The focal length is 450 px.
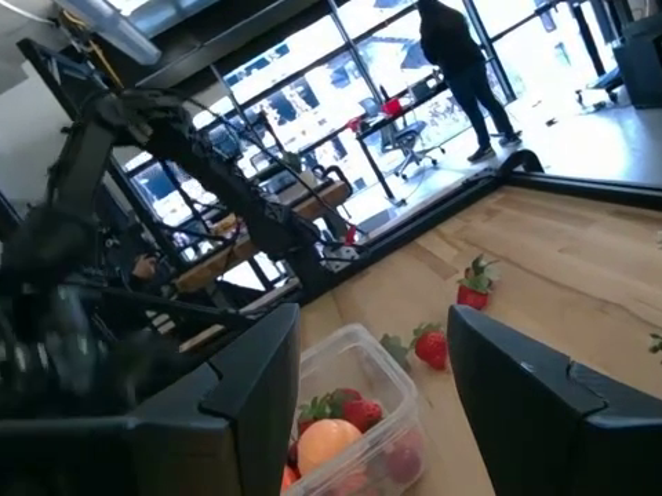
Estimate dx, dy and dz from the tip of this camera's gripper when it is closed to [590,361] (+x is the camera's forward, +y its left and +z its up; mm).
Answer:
(218, -181, -66)

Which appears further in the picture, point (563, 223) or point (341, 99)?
point (341, 99)

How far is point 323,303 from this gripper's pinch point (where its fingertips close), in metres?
0.619

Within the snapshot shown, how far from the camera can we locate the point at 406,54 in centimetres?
388.4

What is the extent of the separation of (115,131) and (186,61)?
3.774 metres

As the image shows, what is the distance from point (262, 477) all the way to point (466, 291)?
1.407ft

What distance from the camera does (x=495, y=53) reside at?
3.753 meters

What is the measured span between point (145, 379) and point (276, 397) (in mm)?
315

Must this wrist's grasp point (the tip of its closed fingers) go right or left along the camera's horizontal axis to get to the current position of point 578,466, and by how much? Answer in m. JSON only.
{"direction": "right", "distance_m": 0.020}

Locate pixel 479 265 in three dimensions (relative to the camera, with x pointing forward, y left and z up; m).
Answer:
(0.490, -0.164, -0.019)

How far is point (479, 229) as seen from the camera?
2.151 ft

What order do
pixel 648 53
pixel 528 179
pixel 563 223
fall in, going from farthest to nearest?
pixel 648 53, pixel 528 179, pixel 563 223

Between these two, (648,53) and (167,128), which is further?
(648,53)

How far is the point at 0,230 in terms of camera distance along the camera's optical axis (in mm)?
699

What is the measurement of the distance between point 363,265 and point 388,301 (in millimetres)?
171

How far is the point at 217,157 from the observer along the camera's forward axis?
654mm

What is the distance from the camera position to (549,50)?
3695 mm

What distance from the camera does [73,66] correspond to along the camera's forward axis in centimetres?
208.8

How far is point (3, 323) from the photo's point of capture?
34.7 cm

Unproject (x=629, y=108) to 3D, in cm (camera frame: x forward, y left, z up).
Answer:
(314.6, -215.4, 100.9)

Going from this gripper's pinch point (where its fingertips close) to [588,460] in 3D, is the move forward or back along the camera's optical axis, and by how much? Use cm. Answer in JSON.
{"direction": "back", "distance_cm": 5.2}

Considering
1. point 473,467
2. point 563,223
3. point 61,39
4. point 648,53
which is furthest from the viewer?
point 61,39

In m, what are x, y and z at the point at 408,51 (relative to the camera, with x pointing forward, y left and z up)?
(3.877, -0.683, 1.711)

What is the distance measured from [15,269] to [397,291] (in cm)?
43.1

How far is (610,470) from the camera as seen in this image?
0.053 metres

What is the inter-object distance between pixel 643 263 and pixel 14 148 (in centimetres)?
398.4
